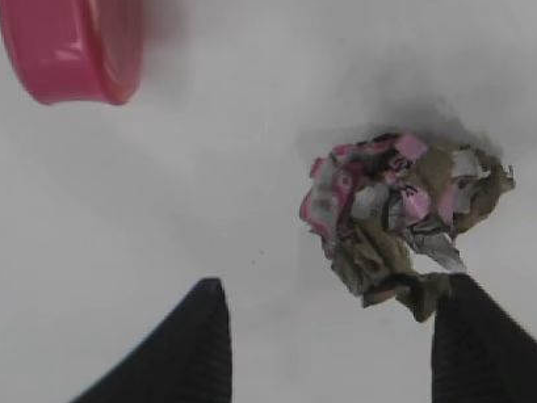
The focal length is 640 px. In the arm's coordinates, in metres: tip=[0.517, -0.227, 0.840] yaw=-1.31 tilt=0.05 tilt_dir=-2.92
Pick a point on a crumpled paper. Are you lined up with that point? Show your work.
Crumpled paper: pixel (401, 213)
Spot straight below the gripper: (326, 209)
Offset right in the picture ≈ 0.019 m
Offset up in the picture ≈ -0.006 m
Picture right, in the arm's axes = (cos(yaw), sin(yaw)) = (cos(-1.31), sin(-1.31)) = (0.258, -0.966)
Picture up, in the arm's axes = (-sin(yaw), cos(yaw)) = (0.966, 0.258)
Move = offset right × picture right + offset up × picture up = 0.019 × (0.258, -0.966) + (-0.006) × (0.966, 0.258) = (-0.001, -0.020) m
New position = tip + move = (0.517, -0.227) + (-0.001, -0.020) = (0.516, -0.247) m
Length of the move = √((-0.001)² + (-0.020)²) = 0.02002 m
Lined up (within 0.02 m)? 0.02002 ≥ 0.02, so no
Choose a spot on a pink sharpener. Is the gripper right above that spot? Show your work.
Pink sharpener: pixel (72, 5)
Spot straight below the gripper: (326, 209)
Offset right in the picture ≈ -0.046 m
Offset up in the picture ≈ 0.048 m
Picture right, in the arm's axes = (cos(yaw), sin(yaw)) = (cos(-1.31), sin(-1.31)) = (0.258, -0.966)
Picture up, in the arm's axes = (-sin(yaw), cos(yaw)) = (0.966, 0.258)
Move = offset right × picture right + offset up × picture up = -0.046 × (0.258, -0.966) + 0.048 × (0.966, 0.258) = (0.035, 0.057) m
New position = tip + move = (0.517, -0.227) + (0.035, 0.057) = (0.552, -0.170) m
Length of the move = √(0.035² + 0.057²) = 0.067 m
Lined up (within 0.02 m)? 0.067 ≥ 0.02, so no
